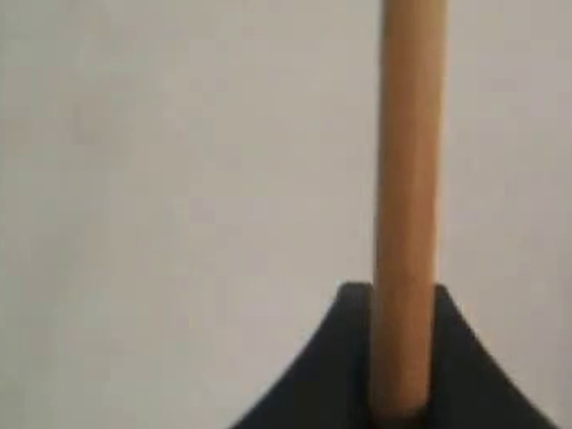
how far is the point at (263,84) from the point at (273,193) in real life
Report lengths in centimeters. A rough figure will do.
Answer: Between the point at (273,193) and the point at (263,84), the distance is 5 cm.
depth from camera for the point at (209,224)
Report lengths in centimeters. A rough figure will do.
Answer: The point at (209,224) sits 31 cm from the camera.
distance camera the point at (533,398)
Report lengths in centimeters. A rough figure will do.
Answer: From where the picture was taken, the point at (533,398) is about 26 cm away.
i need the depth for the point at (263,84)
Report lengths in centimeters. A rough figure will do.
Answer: The estimated depth of the point at (263,84) from the camera is 33 cm.
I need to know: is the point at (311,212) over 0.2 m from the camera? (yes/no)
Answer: yes
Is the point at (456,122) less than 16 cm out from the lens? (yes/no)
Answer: no
